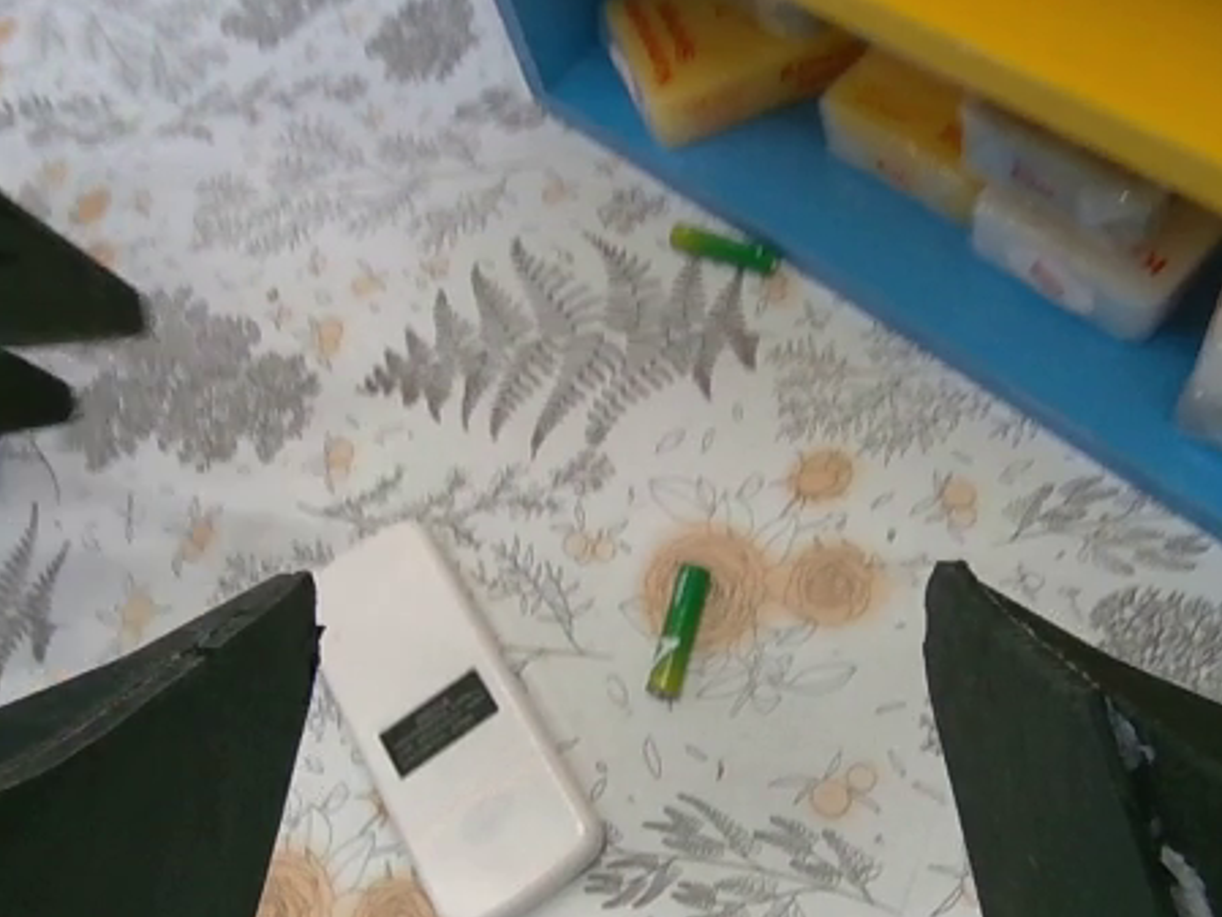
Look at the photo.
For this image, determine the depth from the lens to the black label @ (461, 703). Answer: Depth: 33 centimeters.
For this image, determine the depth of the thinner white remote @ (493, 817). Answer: Depth: 32 centimeters.
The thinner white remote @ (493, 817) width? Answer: 5 centimeters
